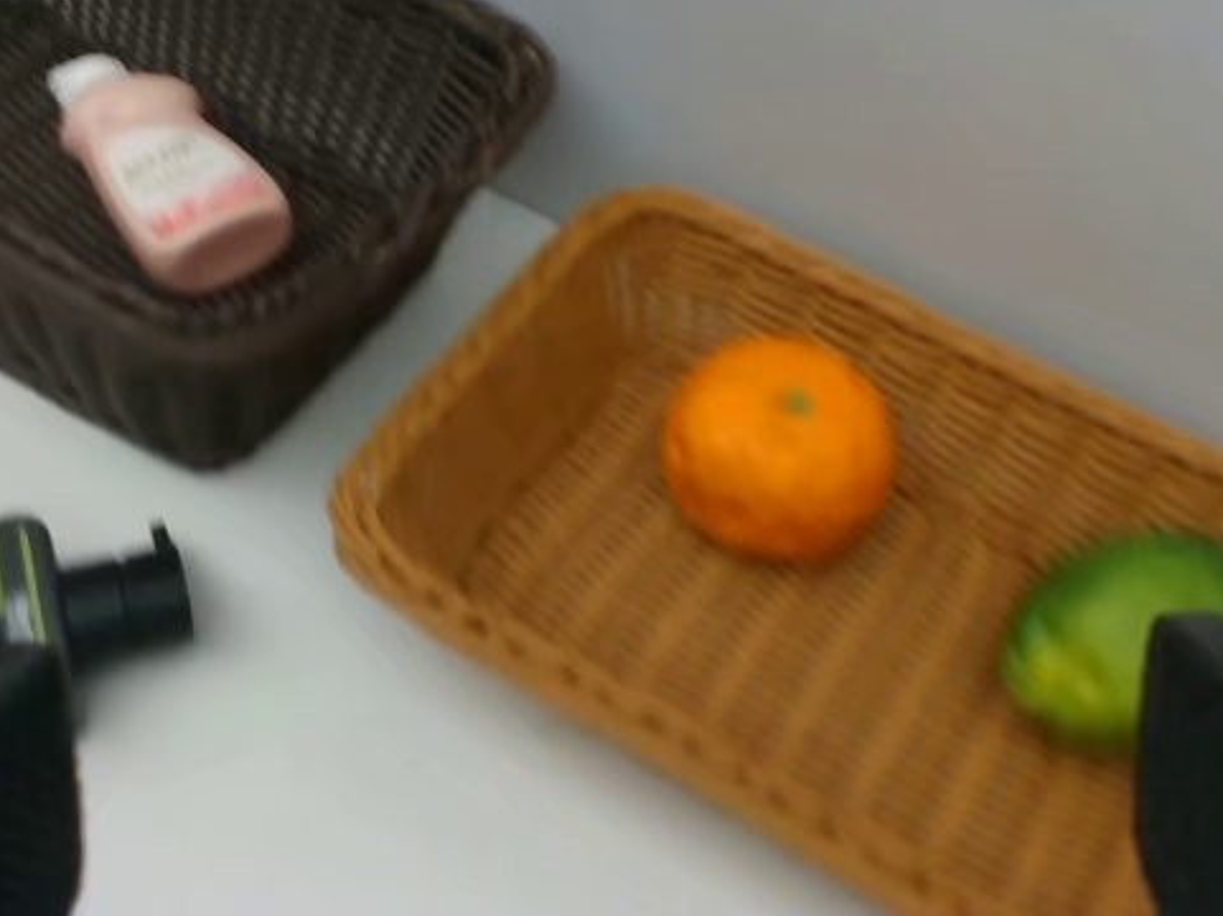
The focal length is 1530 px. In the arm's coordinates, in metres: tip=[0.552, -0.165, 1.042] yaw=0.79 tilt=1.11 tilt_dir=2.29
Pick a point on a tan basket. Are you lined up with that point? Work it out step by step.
Tan basket: pixel (827, 700)
Spot straight below the gripper: below the picture
Offset right in the picture ≈ 0.125 m
Offset up in the picture ≈ 0.170 m
Picture right, in the arm's axes = (cos(yaw), sin(yaw)) = (cos(0.79), sin(0.79)) = (0.704, 0.710)
Picture up, in the arm's axes = (-sin(yaw), cos(yaw)) = (-0.710, 0.704)
Move = offset right * picture right + offset up * picture up = 0.125 * (0.704, 0.710) + 0.170 * (-0.710, 0.704) = (-0.033, 0.208) m
Target = tip + move = (0.552, -0.165) + (-0.033, 0.208) = (0.519, 0.043) m
Length of the move = sqrt((-0.033)^2 + 0.208^2) = 0.211 m
Lined up (within 0.02 m)? 0.211 >= 0.02, so no
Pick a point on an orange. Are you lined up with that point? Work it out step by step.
Orange: pixel (776, 444)
Spot straight below the gripper: below the picture
Offset right in the picture ≈ 0.101 m
Offset up in the picture ≈ 0.230 m
Picture right, in the arm's axes = (cos(yaw), sin(yaw)) = (cos(0.79), sin(0.79)) = (0.704, 0.710)
Picture up, in the arm's axes = (-sin(yaw), cos(yaw)) = (-0.710, 0.704)
Move = offset right * picture right + offset up * picture up = 0.101 * (0.704, 0.710) + 0.230 * (-0.710, 0.704) = (-0.092, 0.234) m
Target = tip + move = (0.552, -0.165) + (-0.092, 0.234) = (0.460, 0.069) m
Length of the move = sqrt((-0.092)^2 + 0.234^2) = 0.251 m
Lined up (within 0.02 m)? 0.251 >= 0.02, so no
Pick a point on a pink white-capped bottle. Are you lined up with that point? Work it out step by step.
Pink white-capped bottle: pixel (194, 204)
Spot straight below the gripper: below the picture
Offset right in the picture ≈ -0.091 m
Offset up in the picture ≈ 0.315 m
Picture right, in the arm's axes = (cos(yaw), sin(yaw)) = (cos(0.79), sin(0.79)) = (0.704, 0.710)
Picture up, in the arm's axes = (-sin(yaw), cos(yaw)) = (-0.710, 0.704)
Move = offset right * picture right + offset up * picture up = -0.091 * (0.704, 0.710) + 0.315 * (-0.710, 0.704) = (-0.288, 0.157) m
Target = tip + move = (0.552, -0.165) + (-0.288, 0.157) = (0.264, -0.008) m
Length of the move = sqrt((-0.288)^2 + 0.157^2) = 0.328 m
Lined up (within 0.02 m)? 0.328 >= 0.02, so no
